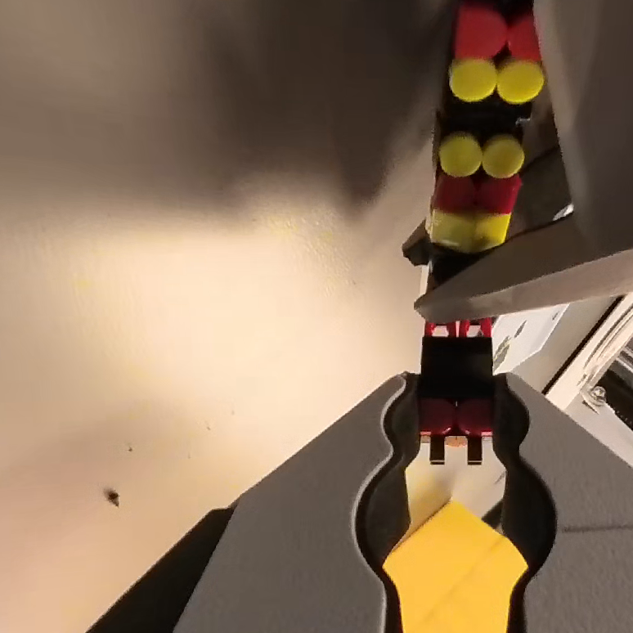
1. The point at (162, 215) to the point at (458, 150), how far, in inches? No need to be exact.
The straight-line distance between the point at (162, 215) and the point at (458, 150) is 2 in.
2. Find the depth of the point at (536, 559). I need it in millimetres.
From the lens, the point at (536, 559) is about 90 mm away.
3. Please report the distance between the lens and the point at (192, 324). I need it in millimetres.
The z-distance from the camera to the point at (192, 324) is 136 mm.
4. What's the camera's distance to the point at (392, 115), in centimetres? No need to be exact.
The point at (392, 115) appears at a camera distance of 14 cm.
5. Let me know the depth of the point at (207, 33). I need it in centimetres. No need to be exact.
In this image, the depth of the point at (207, 33) is roughly 10 cm.
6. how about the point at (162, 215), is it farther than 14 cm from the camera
no
